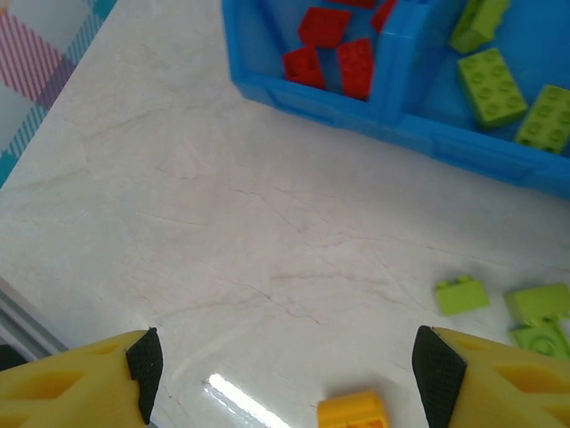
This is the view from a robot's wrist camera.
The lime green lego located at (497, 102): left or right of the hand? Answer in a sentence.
To reach the lime green lego located at (497, 102), the hand has to go right.
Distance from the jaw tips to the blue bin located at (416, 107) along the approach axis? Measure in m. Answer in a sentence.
In the pointing direction, the distance still to close between the jaws and the blue bin located at (416, 107) is 0.248 meters.
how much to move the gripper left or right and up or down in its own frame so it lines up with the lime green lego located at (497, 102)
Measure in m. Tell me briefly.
Move 0.173 meters right and 0.030 meters up.
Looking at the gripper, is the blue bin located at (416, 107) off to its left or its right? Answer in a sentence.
For alignment with the blue bin located at (416, 107), the direction of travel is right.
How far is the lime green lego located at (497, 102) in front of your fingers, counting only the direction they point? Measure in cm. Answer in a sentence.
Counting only the direction the gripper points, the lime green lego located at (497, 102) is ahead of the jaw tips by 22.5 centimeters.
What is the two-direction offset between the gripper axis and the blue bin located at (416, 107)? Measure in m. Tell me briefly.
Go 0.116 meters right and 0.022 meters up.
